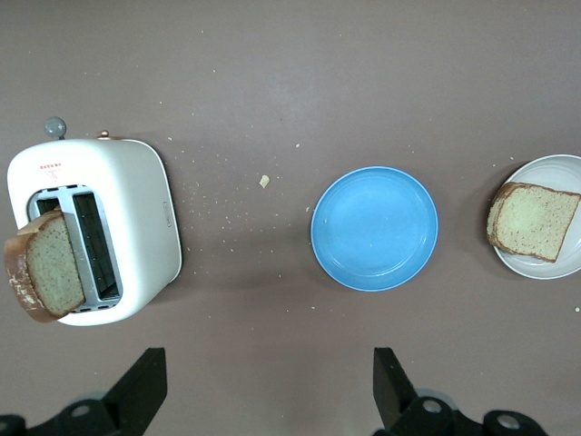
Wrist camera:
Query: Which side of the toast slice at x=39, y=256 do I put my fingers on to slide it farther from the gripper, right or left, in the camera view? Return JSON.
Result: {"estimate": "right"}
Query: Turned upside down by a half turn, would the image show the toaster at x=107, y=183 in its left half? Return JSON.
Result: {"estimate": "no"}
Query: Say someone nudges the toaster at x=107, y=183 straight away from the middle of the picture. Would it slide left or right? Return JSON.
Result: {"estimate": "left"}
